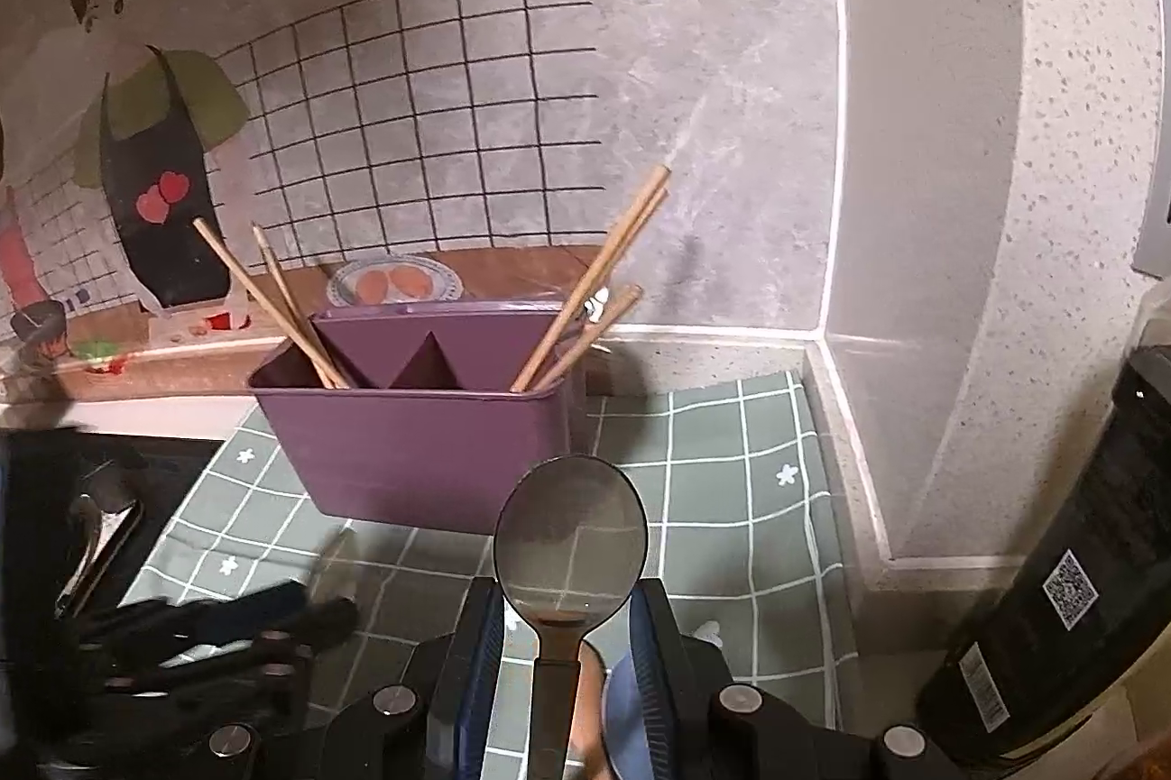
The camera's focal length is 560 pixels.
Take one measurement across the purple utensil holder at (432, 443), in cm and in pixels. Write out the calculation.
True span ≈ 13.6 cm
Opposite edges: (415, 304), (415, 526)
Span in the image = 526 - 304 = 222 px
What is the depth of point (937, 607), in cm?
20.6
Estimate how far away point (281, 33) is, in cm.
26.4
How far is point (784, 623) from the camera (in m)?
0.245
